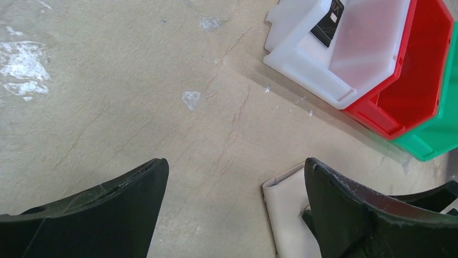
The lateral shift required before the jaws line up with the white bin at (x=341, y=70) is 11.9 cm to the right.
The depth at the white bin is 29.2 cm.
